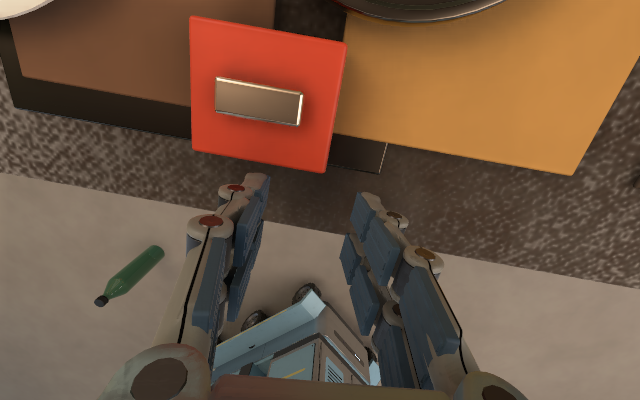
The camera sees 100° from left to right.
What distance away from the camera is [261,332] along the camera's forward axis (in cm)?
108.4

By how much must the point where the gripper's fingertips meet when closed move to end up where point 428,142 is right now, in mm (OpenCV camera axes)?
(71, -53, 13)

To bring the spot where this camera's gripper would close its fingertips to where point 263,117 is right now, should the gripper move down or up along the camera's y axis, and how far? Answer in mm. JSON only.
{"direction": "up", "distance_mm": 56}

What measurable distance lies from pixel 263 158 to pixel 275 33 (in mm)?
56

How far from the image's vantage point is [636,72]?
0.471ft

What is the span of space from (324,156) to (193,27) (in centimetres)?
8.0

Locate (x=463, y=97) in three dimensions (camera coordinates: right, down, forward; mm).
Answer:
(79, -57, 150)

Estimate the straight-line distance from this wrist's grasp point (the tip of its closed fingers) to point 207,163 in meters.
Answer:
0.088

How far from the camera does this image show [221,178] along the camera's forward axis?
0.606 ft

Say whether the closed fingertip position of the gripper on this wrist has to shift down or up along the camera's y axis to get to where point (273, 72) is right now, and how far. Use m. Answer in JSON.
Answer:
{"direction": "up", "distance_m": 0.077}

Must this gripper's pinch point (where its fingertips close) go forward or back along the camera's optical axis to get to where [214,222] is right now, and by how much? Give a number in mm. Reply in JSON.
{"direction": "back", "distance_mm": 57}

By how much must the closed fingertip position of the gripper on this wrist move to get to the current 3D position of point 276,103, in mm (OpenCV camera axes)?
(-13, -62, -28)

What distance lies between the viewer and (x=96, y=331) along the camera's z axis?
1.386 metres

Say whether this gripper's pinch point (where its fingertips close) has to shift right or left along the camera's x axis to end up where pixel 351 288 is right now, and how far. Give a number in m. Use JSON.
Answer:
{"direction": "right", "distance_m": 0.023}

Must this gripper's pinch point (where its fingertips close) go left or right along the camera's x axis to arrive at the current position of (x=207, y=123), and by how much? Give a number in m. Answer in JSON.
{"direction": "left", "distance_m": 0.049}

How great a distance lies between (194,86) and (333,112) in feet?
0.217

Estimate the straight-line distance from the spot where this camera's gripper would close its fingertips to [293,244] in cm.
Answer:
96.7

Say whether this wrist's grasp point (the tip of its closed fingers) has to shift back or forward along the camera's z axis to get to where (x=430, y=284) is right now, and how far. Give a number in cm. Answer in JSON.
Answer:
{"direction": "back", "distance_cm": 6.1}

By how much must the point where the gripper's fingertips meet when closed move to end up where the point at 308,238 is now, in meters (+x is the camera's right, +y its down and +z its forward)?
(-0.039, 0.134, 0.932)

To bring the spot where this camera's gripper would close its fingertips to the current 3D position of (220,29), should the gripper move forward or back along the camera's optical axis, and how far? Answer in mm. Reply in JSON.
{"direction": "back", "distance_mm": 31}
